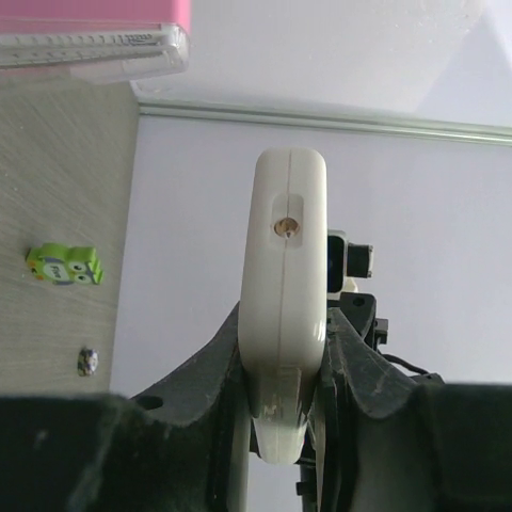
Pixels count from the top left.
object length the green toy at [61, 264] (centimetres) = 7.4
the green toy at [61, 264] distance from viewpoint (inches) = 19.4
